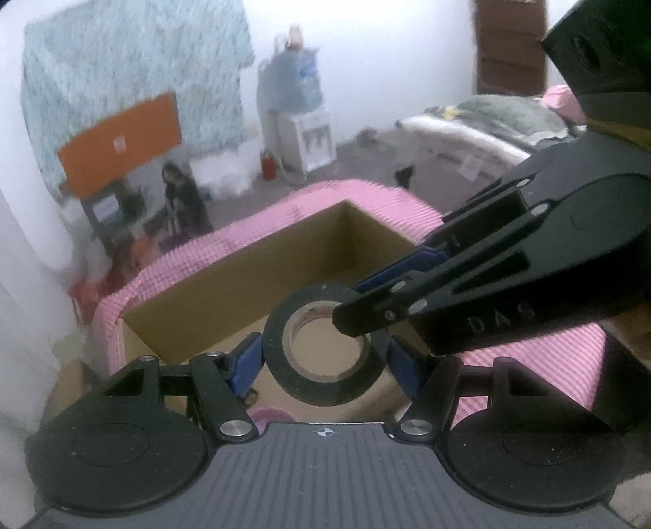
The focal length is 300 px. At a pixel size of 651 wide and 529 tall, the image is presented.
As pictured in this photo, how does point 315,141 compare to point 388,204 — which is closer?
point 388,204

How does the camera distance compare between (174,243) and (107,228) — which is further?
(174,243)

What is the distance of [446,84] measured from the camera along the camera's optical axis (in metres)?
2.16

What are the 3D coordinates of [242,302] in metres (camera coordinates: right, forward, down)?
(-0.097, 0.346, 0.038)

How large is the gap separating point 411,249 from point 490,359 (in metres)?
0.15

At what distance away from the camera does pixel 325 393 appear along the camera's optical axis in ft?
0.42

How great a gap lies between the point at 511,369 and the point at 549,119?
108.4 cm

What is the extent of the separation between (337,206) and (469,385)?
0.30 m

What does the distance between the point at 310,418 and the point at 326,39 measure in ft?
6.45

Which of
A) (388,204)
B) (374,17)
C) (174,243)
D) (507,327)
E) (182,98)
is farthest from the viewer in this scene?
(374,17)

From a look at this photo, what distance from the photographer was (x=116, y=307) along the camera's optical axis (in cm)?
41.1

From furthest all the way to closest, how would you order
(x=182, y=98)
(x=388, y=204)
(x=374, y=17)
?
(x=374, y=17), (x=182, y=98), (x=388, y=204)

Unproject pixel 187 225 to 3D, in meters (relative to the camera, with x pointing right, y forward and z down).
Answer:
(-0.534, 1.089, -0.171)

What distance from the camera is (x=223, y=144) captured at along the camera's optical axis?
1.57 m

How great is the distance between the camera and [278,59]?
134.5 cm

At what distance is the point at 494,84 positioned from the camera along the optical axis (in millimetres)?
2184

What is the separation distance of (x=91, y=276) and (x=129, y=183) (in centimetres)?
54.8

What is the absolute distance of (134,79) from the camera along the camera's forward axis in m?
1.07

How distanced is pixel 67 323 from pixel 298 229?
1.34 meters

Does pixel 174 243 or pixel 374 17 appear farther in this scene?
pixel 374 17

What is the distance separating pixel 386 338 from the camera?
13.6cm

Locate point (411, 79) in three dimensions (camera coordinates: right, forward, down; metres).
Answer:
(0.659, 1.960, -1.463)

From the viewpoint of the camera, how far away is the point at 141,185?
88.6cm
